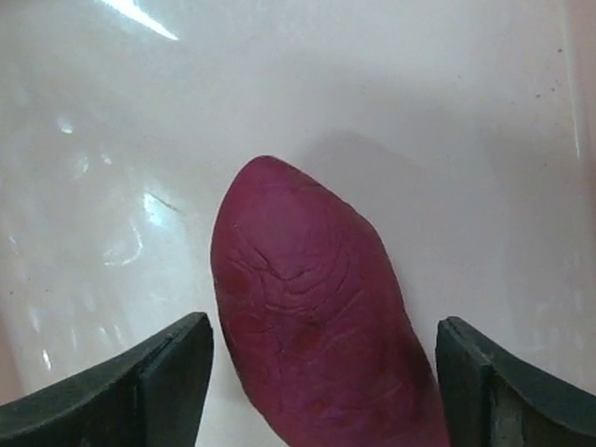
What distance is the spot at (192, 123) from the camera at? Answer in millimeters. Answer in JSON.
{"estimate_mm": 168}
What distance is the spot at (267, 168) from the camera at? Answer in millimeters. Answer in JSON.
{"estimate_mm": 133}
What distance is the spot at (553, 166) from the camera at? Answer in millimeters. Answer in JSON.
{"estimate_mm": 162}
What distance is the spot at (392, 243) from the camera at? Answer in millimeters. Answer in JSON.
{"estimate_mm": 167}
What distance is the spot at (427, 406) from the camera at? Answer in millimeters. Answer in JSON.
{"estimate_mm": 128}
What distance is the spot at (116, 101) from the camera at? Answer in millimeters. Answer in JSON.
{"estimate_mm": 169}
